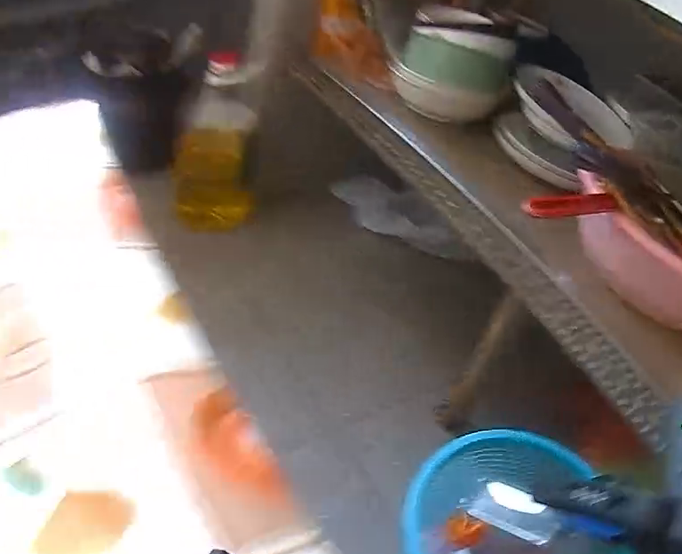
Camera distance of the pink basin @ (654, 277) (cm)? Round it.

46 centimetres

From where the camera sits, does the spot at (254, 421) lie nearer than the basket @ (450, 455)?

no

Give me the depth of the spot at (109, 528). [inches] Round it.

7 inches

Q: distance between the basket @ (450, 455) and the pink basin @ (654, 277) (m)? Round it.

0.27 metres

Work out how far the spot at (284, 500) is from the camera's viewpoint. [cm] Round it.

22 centimetres

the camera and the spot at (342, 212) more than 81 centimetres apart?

yes

